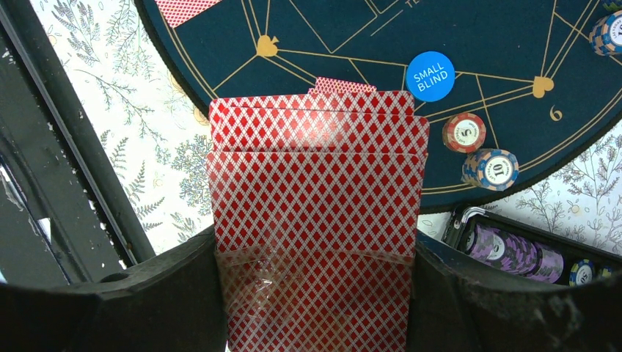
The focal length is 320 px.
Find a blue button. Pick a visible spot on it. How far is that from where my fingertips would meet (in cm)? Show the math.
Where the fingertips would meet: pixel (312, 218), depth ≈ 14.9 cm
Blue button: pixel (430, 75), depth ≈ 32.2 cm
Forward = object depth − fingertip depth = 32.2 − 14.9 = 17.3 cm
Right of the fingertips ≈ 12.0 cm
Down from the fingertips ≈ -12.4 cm
Straight-line distance = √(forward² + right² + down²) = √(17.3² + 12.0² + (-12.4)²) = 24.4 cm
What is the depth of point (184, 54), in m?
0.316
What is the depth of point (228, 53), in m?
0.317
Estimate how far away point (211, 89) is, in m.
0.321
